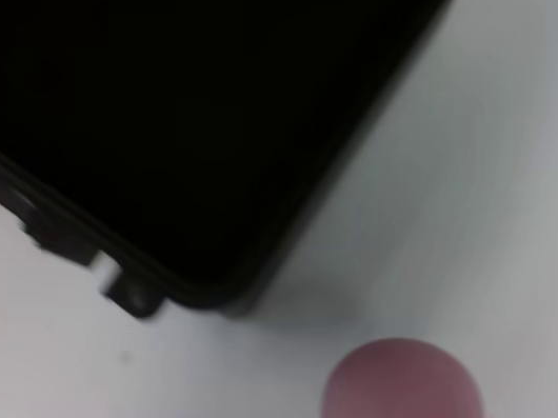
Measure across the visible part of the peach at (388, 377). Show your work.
True size ≈ 6.1 cm
Opposite edges: (329, 377), (472, 377)
Size in pixels = 472 - 329 = 143 px
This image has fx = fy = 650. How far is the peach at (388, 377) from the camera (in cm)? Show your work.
Distance from the camera = focal length · true size / size in pixels = 650 · 6.1 / 143 = 27.7 cm
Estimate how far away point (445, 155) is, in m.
0.308
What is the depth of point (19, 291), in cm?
31.1
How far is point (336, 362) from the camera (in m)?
0.288
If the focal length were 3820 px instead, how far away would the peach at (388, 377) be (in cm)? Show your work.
Distance from the camera = focal length · true size / size in pixels = 3820 · 6.1 / 143 = 163.0 cm
